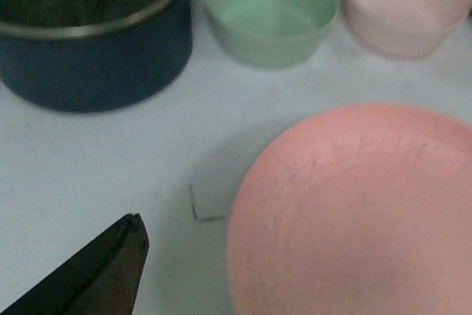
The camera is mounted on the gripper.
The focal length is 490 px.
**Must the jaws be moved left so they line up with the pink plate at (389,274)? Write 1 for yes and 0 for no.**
0

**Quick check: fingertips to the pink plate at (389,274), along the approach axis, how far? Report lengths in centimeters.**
Something like 14.0 cm.

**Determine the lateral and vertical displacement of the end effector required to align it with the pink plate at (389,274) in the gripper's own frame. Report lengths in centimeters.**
The gripper should go 5.3 cm to the right and 17.2 cm down.

